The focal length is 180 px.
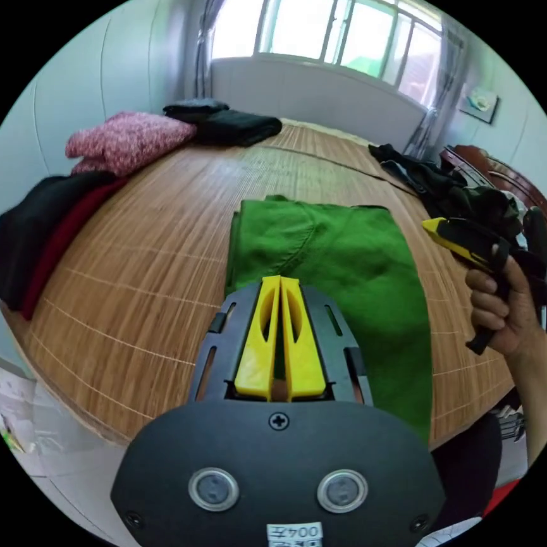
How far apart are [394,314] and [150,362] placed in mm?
392

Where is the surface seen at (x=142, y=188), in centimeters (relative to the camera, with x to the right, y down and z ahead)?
(-44.5, -29.2, 47.5)

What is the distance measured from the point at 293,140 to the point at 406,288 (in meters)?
1.038

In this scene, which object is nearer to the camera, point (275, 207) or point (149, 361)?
point (149, 361)

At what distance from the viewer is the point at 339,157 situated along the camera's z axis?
0.833 meters

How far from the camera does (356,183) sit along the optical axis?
644 mm

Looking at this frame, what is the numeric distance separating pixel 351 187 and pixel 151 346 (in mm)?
768

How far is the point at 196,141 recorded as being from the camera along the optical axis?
2.473 feet

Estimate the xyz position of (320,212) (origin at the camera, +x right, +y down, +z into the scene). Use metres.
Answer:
(0.103, -0.135, 0.370)

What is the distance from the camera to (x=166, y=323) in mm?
251

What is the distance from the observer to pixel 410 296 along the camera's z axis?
266mm

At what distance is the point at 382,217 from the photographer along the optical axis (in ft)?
1.268

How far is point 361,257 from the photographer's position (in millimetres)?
296

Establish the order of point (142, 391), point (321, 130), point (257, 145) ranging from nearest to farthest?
point (142, 391)
point (257, 145)
point (321, 130)

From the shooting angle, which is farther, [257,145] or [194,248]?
[257,145]

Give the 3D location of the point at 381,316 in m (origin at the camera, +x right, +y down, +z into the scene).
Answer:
(0.166, 0.065, 0.239)

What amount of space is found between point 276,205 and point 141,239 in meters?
0.321

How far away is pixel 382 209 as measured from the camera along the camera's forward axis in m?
0.405

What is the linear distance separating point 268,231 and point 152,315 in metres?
0.251

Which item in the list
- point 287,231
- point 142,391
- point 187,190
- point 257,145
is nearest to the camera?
point 142,391

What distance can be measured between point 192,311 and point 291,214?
26.1cm

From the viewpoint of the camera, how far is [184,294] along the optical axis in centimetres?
28.6

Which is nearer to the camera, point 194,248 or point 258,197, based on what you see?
point 194,248
